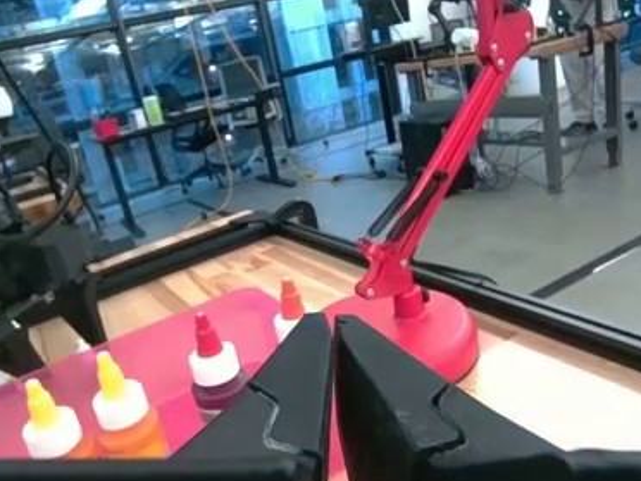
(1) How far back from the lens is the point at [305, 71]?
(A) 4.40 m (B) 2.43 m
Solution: A
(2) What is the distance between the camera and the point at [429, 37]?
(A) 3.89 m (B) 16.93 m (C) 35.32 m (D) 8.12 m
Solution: A
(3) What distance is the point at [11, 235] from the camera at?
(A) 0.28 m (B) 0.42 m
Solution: B
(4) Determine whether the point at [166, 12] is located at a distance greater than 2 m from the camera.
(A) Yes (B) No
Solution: A
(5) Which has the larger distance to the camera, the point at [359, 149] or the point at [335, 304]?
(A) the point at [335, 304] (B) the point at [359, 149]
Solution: B
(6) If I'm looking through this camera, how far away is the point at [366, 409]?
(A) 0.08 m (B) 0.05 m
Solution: A
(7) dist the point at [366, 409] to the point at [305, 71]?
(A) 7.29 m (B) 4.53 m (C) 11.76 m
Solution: B
